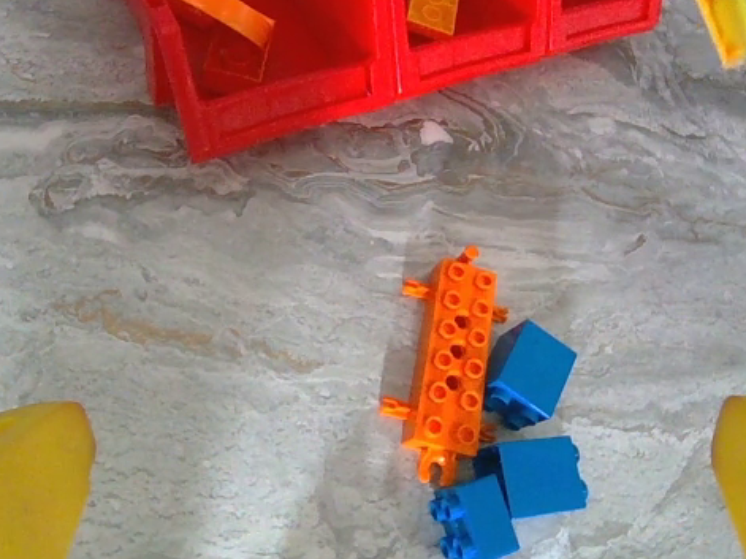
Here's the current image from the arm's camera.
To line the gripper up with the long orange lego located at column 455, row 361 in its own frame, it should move 2.9cm right and 13.1cm down.
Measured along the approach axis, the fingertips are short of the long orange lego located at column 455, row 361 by 17.4cm.
